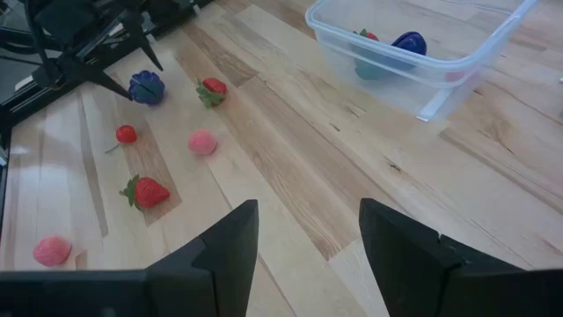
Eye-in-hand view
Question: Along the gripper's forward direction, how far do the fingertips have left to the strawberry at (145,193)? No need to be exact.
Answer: 18 centimetres

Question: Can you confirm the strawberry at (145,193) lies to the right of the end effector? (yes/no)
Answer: No

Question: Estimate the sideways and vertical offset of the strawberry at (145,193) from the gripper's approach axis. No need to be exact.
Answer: Left by 16 centimetres, down by 9 centimetres

